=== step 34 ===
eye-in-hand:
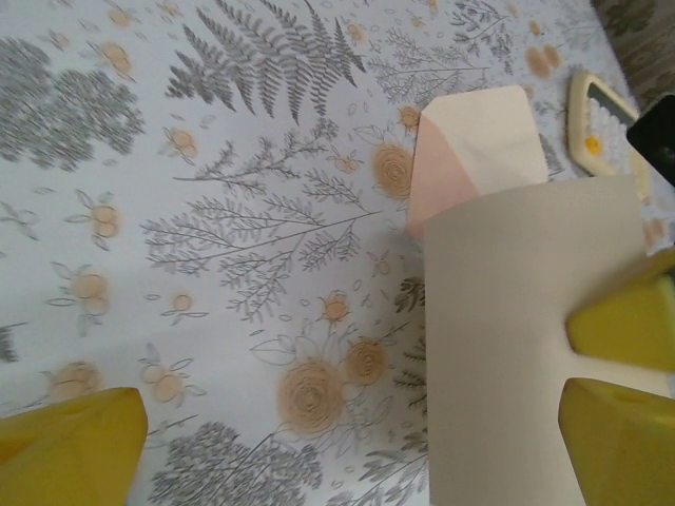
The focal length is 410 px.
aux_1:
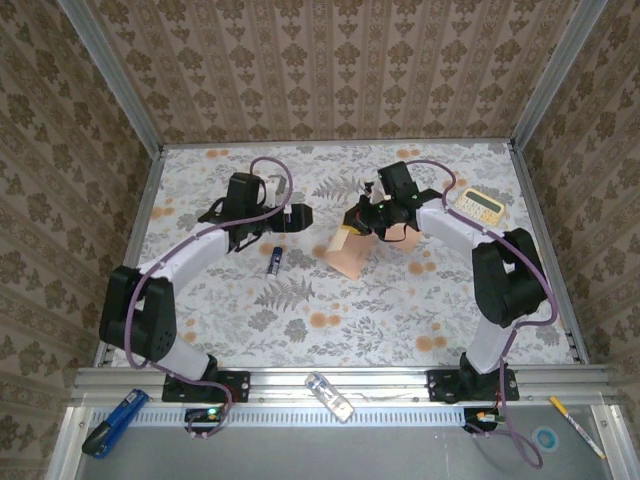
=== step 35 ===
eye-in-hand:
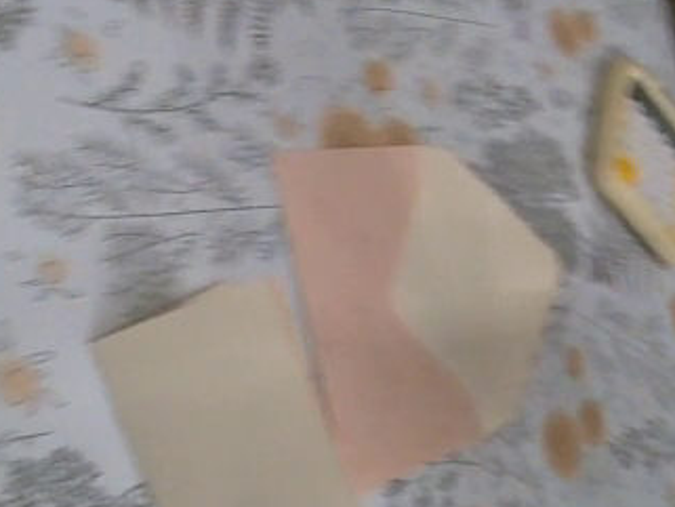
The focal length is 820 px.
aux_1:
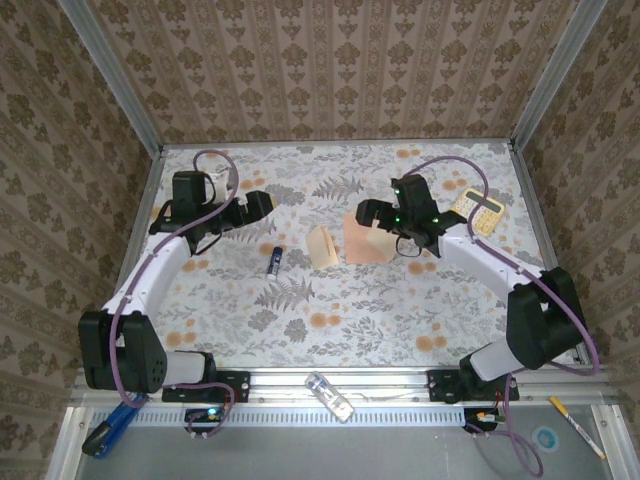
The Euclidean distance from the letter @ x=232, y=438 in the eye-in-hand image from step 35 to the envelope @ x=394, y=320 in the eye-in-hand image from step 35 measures 13 centimeters.
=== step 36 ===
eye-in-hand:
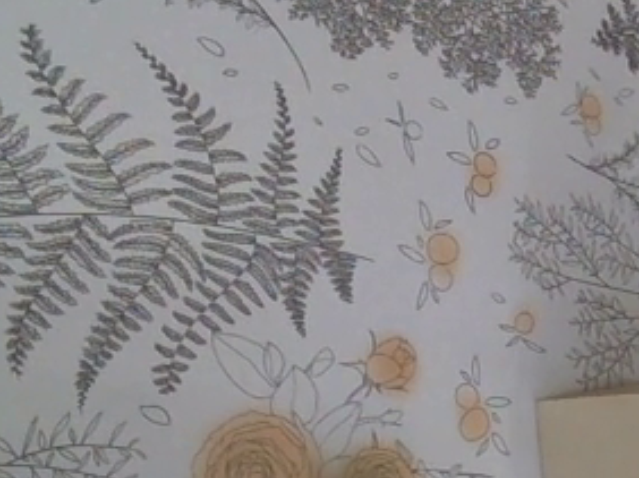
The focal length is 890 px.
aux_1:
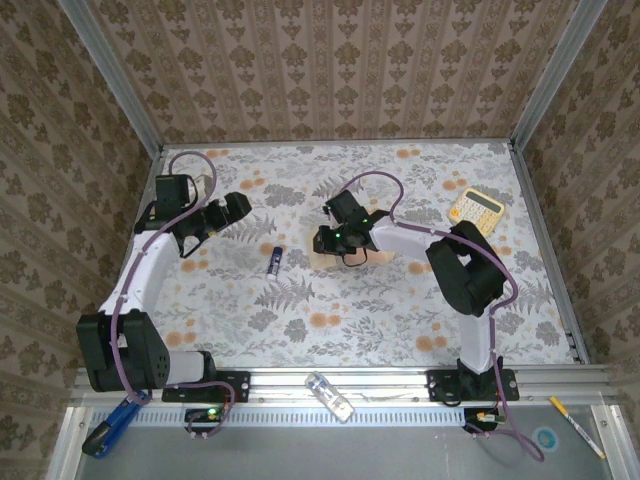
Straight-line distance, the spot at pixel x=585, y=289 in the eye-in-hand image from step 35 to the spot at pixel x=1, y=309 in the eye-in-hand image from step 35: 40 centimeters.
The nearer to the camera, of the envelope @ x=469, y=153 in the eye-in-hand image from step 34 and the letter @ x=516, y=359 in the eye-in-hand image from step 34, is the letter.
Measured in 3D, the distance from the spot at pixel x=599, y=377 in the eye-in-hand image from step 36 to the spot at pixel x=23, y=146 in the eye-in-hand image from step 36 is 22 centimeters.
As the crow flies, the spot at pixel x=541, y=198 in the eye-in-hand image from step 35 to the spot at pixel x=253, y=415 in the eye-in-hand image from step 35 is 30 centimeters.
